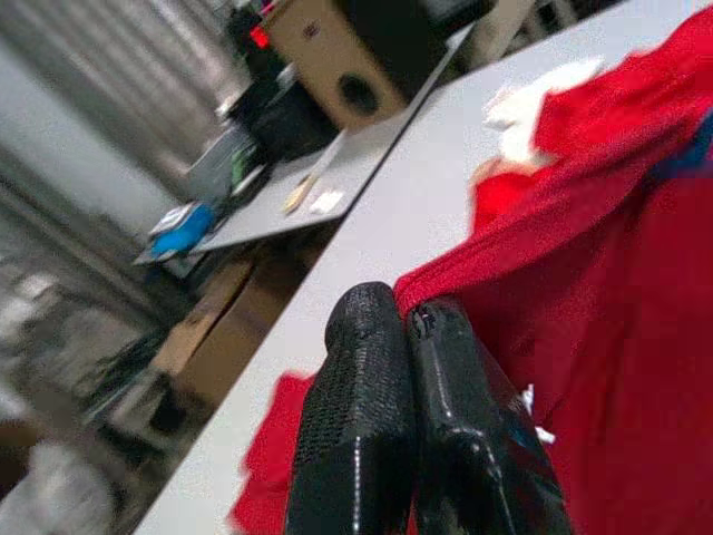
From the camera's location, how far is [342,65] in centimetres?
99.5

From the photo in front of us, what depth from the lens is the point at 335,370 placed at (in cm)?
6.8

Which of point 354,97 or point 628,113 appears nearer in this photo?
point 628,113

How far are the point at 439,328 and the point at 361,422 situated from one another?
2.3 cm

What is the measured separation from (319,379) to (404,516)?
2.2cm

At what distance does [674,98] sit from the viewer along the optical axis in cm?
40.4

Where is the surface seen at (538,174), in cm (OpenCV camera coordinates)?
(18.2, -9.6, 46.6)

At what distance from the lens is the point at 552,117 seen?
49.3 cm

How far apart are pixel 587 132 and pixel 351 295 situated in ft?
1.381

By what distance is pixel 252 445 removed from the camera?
19.05 inches

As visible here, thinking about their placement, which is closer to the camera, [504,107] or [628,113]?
[628,113]

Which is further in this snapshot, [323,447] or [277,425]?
[277,425]

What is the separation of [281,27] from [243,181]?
511 millimetres

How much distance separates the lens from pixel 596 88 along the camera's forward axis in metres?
0.485

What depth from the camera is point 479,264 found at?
0.293 feet

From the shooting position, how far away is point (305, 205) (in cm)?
100.3

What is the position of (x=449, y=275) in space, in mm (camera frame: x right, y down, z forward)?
(17, 2, 88)

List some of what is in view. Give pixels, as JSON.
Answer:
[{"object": "wooden speaker", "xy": [335, 67]}]
